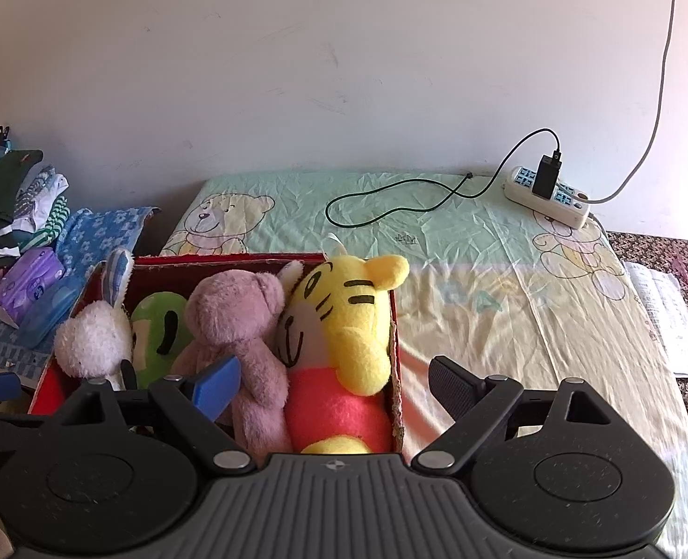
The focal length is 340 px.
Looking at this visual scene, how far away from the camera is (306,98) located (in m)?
0.544

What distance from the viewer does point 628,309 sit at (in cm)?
39.1

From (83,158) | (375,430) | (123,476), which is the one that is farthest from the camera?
(83,158)

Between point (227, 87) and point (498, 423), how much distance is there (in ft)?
2.080

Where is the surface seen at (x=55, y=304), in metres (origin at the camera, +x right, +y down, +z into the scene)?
(-0.455, 0.043, 0.410)

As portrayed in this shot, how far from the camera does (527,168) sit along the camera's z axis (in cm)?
61.6

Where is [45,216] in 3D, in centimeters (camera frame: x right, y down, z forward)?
(-58.4, -12.0, 48.7)

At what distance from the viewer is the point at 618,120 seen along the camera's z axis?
1.637 feet

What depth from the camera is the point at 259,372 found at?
7.90 inches

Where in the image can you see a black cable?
(356, 195)

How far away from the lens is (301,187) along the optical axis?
61.2 cm

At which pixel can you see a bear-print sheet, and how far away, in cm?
(476, 260), 47.1 cm

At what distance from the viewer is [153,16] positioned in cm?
40.4

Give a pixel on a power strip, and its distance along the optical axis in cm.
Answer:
[548, 197], 51.7 cm

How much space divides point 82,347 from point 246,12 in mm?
531

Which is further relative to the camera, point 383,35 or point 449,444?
point 383,35

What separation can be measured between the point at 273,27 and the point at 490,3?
360 mm

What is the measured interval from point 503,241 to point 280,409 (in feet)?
1.417

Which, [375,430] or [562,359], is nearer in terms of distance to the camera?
[375,430]

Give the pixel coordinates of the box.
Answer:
(394, 344)

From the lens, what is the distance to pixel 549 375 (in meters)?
0.340
